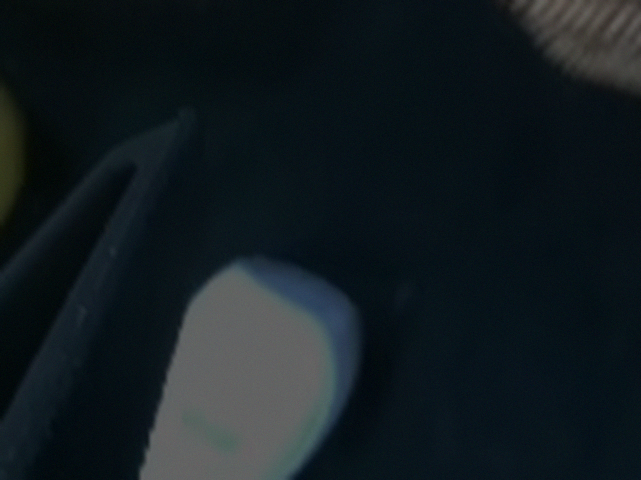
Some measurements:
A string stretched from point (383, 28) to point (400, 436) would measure 115 mm.
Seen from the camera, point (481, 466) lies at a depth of 266 mm.
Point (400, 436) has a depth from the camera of 274 mm.
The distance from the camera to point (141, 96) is 302 mm.
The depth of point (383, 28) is 274 mm.
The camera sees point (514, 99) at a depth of 261 mm.
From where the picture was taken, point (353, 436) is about 280 mm away.
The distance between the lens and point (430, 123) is 269 mm.
